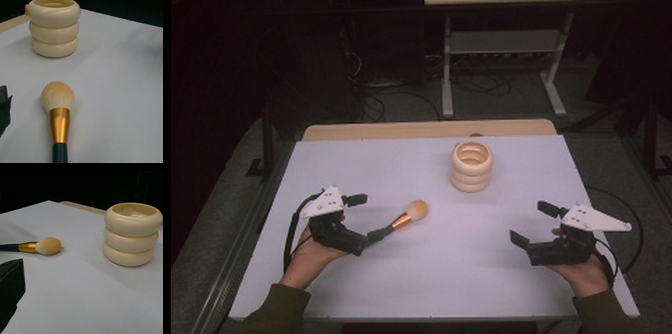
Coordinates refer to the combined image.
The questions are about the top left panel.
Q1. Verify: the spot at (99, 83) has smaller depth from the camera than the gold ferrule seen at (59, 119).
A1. No

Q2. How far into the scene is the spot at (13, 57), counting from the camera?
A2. 33.2 centimetres

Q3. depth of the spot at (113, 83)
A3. 29.8 centimetres

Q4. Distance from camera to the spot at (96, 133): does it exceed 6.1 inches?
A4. Yes

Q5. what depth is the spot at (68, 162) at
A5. 18.6 centimetres

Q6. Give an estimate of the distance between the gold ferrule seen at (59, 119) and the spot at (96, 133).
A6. 5.4 centimetres

